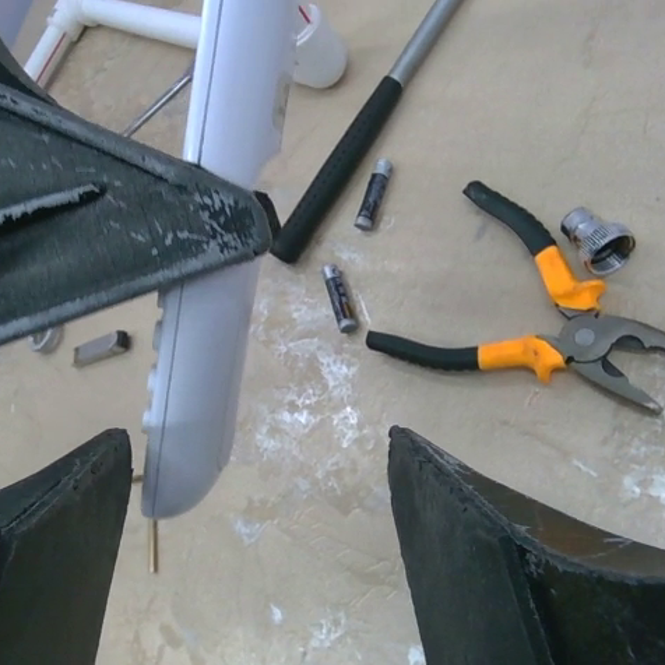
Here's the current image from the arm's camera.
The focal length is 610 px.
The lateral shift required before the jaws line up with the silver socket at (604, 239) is fifteen centimetres right.
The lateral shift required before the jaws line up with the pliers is fourteen centimetres right.
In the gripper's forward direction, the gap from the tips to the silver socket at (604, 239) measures thirteen centimetres.
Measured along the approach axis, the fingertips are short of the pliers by ten centimetres.
